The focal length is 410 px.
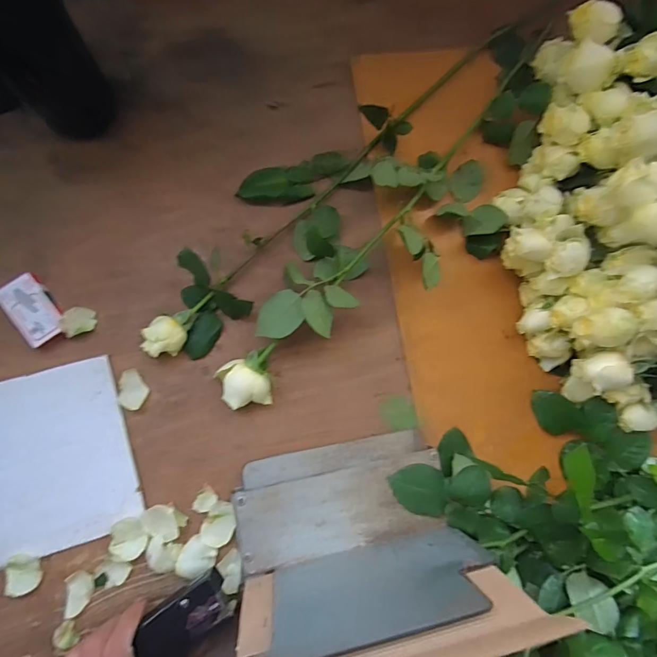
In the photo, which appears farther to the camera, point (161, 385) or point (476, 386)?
point (476, 386)

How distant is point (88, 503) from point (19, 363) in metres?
0.16

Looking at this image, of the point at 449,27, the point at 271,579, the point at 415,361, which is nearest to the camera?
the point at 271,579

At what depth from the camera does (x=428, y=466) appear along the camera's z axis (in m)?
0.44

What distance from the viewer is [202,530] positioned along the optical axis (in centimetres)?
42.0

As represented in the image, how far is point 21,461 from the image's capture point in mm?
410

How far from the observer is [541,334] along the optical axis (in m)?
0.47

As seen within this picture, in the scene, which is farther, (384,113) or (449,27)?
(449,27)

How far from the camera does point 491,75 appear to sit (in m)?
0.52

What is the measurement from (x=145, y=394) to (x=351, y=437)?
224 mm

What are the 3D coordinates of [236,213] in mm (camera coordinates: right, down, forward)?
(-104, -131, 472)

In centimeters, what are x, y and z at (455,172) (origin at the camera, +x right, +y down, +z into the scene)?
(15.4, -18.9, 50.1)

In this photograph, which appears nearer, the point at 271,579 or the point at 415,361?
the point at 271,579

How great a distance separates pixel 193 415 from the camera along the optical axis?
0.44 metres

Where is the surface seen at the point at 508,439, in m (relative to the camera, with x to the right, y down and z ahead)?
(0.211, 0.130, 0.485)

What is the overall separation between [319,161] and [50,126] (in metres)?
0.29

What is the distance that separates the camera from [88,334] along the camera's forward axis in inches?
17.06

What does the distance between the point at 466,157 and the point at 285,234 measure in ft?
0.79

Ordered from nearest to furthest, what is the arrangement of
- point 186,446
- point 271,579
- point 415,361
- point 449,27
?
point 271,579
point 186,446
point 415,361
point 449,27

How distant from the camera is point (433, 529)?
433 mm

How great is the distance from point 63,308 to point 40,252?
6.8cm

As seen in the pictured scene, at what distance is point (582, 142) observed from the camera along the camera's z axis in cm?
43.7

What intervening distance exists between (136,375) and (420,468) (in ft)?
1.03
